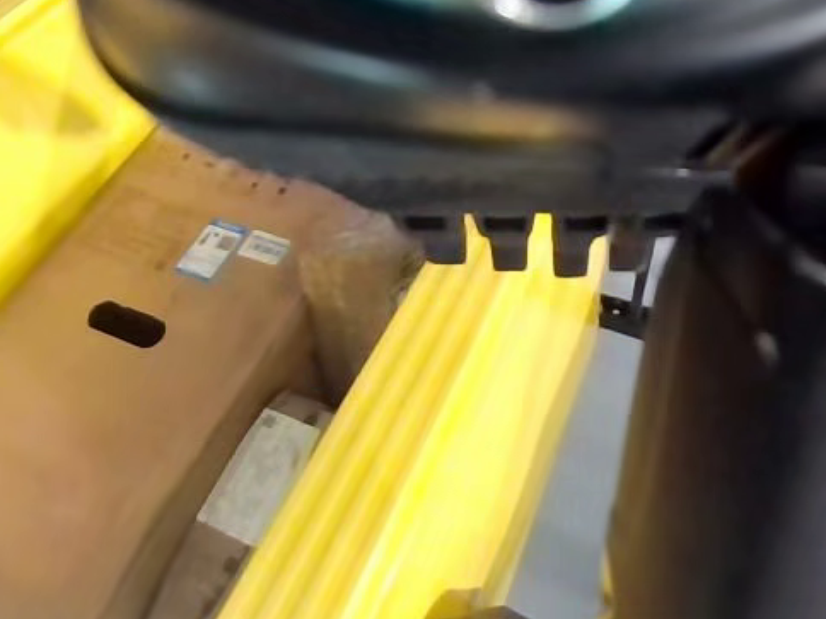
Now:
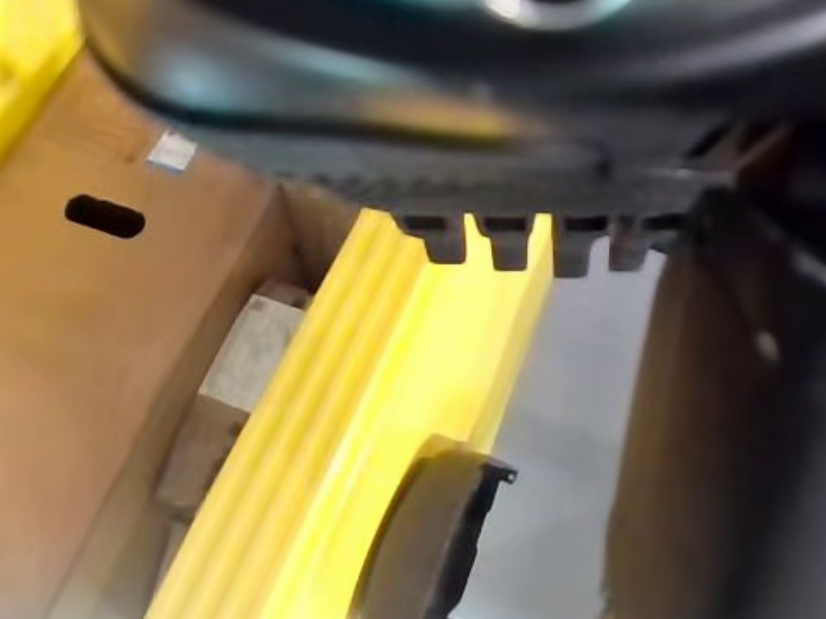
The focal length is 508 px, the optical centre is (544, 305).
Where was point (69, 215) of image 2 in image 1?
[91, 322]
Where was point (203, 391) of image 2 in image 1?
[202, 517]
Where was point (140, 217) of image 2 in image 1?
[161, 325]
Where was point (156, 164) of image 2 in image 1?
[184, 272]
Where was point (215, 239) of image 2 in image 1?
[234, 349]
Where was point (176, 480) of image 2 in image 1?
out of view
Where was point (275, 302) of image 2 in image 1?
[287, 417]
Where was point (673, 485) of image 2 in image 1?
on the gripper
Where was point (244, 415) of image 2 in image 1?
[243, 547]
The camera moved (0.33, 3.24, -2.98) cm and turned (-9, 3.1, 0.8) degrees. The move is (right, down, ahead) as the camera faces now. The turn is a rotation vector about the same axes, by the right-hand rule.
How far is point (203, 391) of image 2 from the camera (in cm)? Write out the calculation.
In image 1: (202, 517)
Lens distortion: small
With the camera's turn undone = (202, 517) rotated by (9, -3.1, -0.8) degrees = (182, 439)
Disparity in y = 439 - 391 = 48 px
Pixels from centre = 439 - 305 = 134 px
Depth = (focal length × move down - pixels from centre × move ahead) / disparity = (508 × 3.24 - 134 × (-2.98)) / 48 = (1645.92 - (-399.32)) / 48 = 2045.24 / 48 = 42.6 cm
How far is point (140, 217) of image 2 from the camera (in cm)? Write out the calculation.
In image 1: (161, 325)
Lens distortion: small
With the camera's turn undone = (161, 325) rotated by (9, -3.1, -0.8) degrees = (113, 250)
Disparity in y = 250 - 217 = 33 px
Pixels from centre = 250 - 305 = -55 px
Depth = (focal length × move down - pixels from centre × move ahead) / disparity = (508 × 3.24 - (-55) × (-2.98)) / 33 = (1645.92 - 163.9) / 33 = 1482.02 / 33 = 44.9 cm
